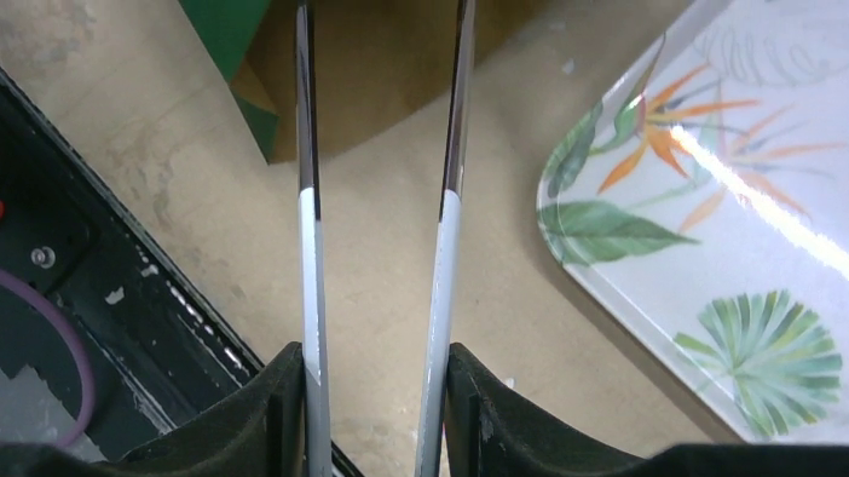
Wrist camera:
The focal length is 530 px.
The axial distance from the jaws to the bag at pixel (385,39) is twenty centimetres.
